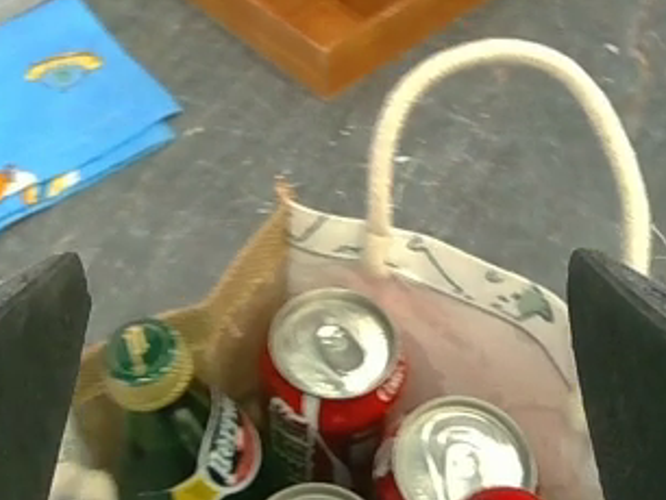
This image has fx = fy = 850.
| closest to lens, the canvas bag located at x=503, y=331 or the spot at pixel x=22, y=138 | canvas bag located at x=503, y=331 |
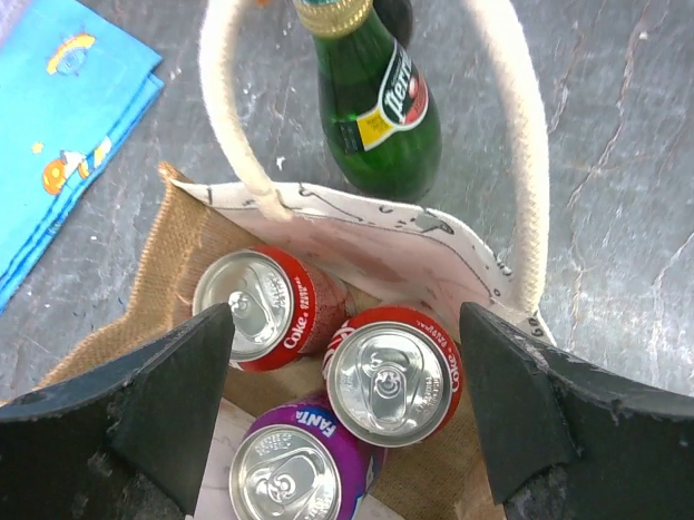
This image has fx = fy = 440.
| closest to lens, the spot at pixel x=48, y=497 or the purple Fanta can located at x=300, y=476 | spot at pixel x=48, y=497 |
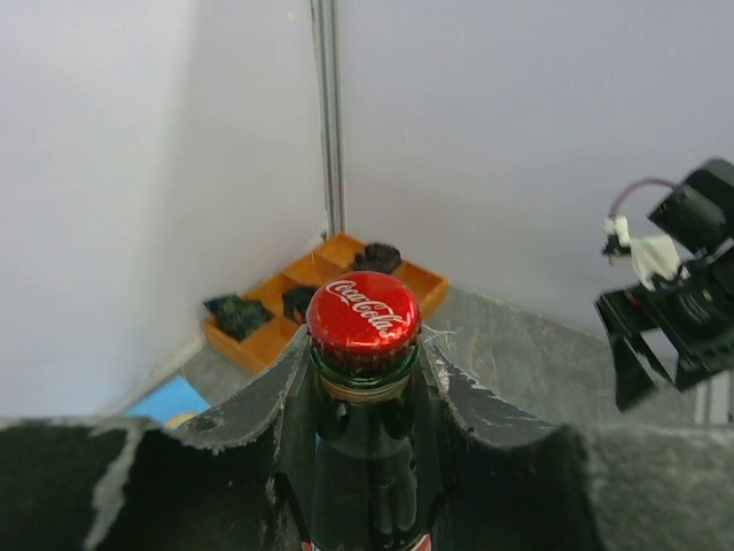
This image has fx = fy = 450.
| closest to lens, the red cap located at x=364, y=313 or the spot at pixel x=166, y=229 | red cap located at x=364, y=313 |
